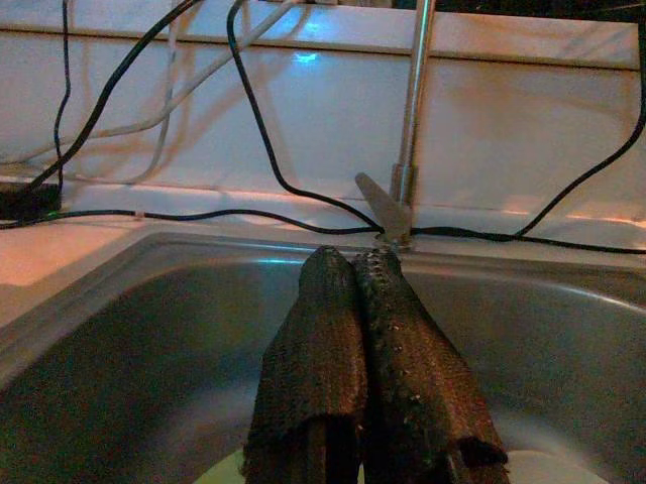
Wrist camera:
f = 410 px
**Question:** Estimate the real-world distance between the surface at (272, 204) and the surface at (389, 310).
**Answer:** about 37.9 cm

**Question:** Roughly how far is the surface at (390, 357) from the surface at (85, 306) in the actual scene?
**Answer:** about 27.1 cm

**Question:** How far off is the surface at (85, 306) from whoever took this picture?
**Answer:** about 27.2 cm

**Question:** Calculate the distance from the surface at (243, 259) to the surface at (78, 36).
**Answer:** about 27.7 cm

